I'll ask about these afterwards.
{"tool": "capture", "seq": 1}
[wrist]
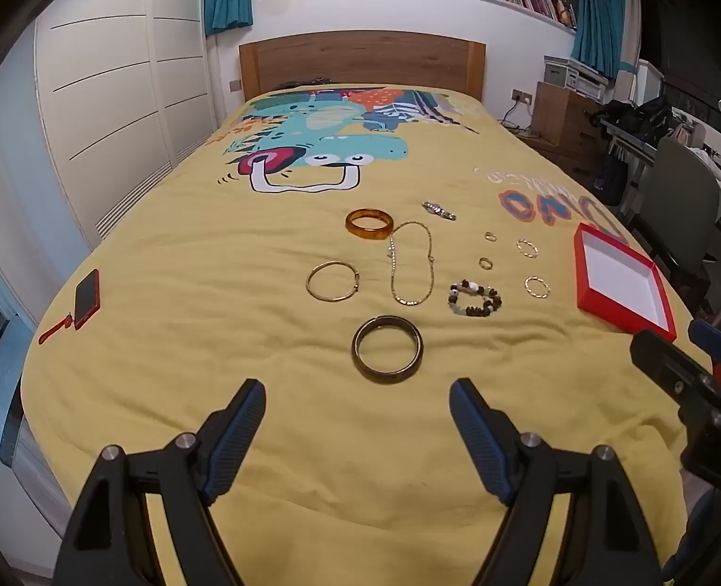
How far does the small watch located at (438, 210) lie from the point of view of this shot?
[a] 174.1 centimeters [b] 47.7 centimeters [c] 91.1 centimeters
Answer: [b]
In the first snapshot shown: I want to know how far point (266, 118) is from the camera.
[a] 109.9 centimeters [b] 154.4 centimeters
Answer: [a]
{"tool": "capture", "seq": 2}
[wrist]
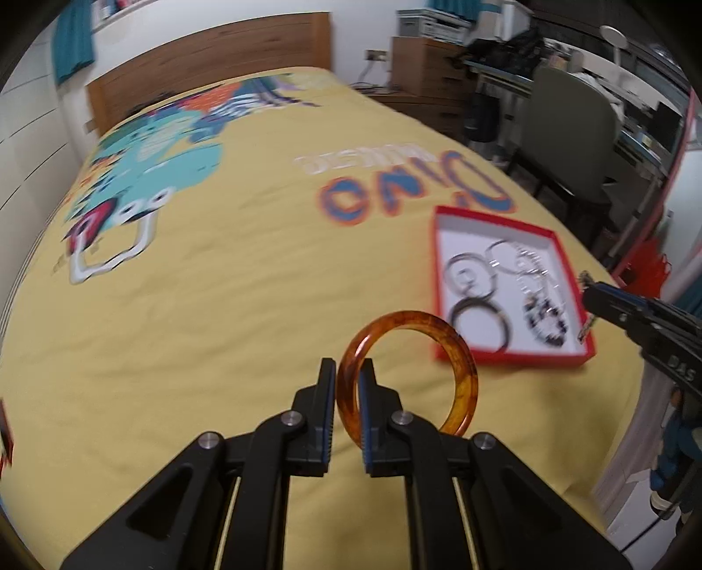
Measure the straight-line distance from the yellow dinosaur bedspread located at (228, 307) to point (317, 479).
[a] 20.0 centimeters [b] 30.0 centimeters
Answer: [a]
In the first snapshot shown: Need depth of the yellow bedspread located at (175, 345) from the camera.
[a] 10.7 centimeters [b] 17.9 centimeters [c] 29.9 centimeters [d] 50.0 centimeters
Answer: [c]
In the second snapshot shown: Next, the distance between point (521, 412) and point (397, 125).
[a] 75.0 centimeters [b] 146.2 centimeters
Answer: [a]
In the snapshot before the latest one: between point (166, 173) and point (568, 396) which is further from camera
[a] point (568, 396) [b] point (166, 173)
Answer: [b]
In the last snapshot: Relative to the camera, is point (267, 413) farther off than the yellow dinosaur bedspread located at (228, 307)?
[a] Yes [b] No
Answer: [b]
